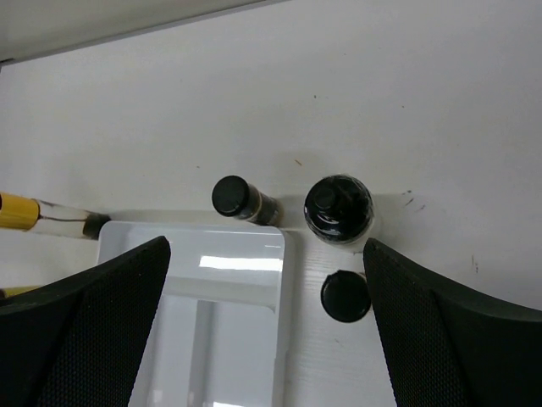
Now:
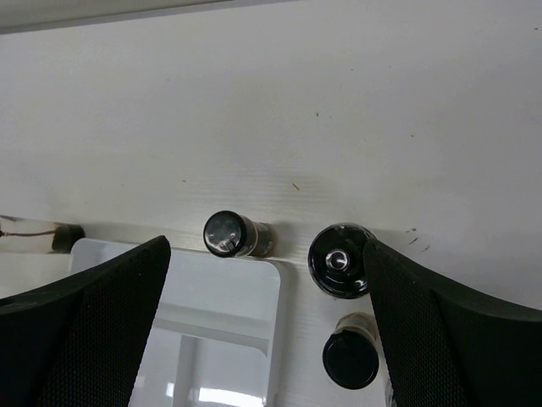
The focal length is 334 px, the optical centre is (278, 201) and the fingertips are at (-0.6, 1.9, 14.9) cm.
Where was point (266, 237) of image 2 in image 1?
[271, 207]
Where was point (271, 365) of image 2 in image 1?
[279, 322]
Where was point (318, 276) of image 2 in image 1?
[312, 222]
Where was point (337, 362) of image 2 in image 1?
[332, 297]
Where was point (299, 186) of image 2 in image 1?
[301, 162]
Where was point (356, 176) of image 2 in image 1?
[352, 148]
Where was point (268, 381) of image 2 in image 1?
[277, 338]
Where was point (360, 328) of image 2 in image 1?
[354, 272]
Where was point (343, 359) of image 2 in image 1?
[337, 294]
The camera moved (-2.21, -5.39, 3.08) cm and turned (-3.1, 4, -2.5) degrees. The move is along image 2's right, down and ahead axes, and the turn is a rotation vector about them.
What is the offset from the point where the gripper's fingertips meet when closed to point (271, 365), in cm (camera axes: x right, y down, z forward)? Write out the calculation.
In image 1: (279, 322)
Lens distortion: small
With the camera's turn undone = (279, 322) rotated by (3.1, -4, 2.5) degrees = (251, 302)
Shift in y = 302 - 365 = -63 px
Pixels from centre = 302 - 201 = 101 px
Depth = (focal length · move down - pixels from centre · move ahead) / shift = (334 · (-5.39) - 101 · 3.08) / (-63) = (-1800.26 - 311.08) / (-63) = -2111.34 / (-63) = 33.5 cm
Right of the camera ≈ -0.7 cm
Down from the camera ≈ 16.6 cm
Offset = (right, down, depth) - fingertips = (-0.7, 16.6, 33.5) - (-0.6, 1.9, 14.9) = (-0.1, 14.7, 18.6) cm
Between the fingers? no
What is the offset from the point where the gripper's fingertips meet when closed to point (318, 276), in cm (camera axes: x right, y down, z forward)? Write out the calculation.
In image 1: (312, 222)
Lens distortion: small
With the camera's turn undone = (312, 222) rotated by (3.1, -4, 2.5) degrees = (288, 205)
Shift in y = 205 - 276 = -71 px
Pixels from centre = 205 - 201 = 4 px
Depth = (focal length · move down - pixels from centre · move ahead) / shift = (334 · (-5.39) - 4 · 3.08) / (-71) = (-1800.26 - 12.32) / (-71) = -1812.58 / (-71) = 25.5 cm
Right of the camera = (x - centre x) · depth / focal length = (318 - 278) · 25.5 / 334 = 3.1 cm
Down from the camera = (y - centre y) · depth / focal length = (276 - 201) · 25.5 / 334 = 5.7 cm
Offset = (right, down, depth) - fingertips = (3.1, 5.7, 25.5) - (-0.6, 1.9, 14.9) = (3.7, 3.8, 10.6) cm
Between the fingers? no
